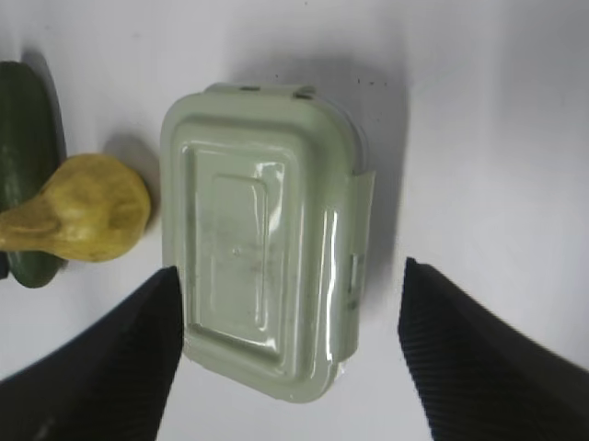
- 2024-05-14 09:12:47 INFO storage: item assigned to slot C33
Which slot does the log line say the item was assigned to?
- Slot C33
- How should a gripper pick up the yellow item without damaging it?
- Close gently around its rounded body and avoid squeezing hard.
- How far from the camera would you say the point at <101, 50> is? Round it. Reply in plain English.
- Looks like 30 cm.
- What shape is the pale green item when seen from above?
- It is a rectangle with rounded corners.
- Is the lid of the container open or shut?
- Shut
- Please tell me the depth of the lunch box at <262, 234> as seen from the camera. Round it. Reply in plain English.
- Estimated at 20 cm.
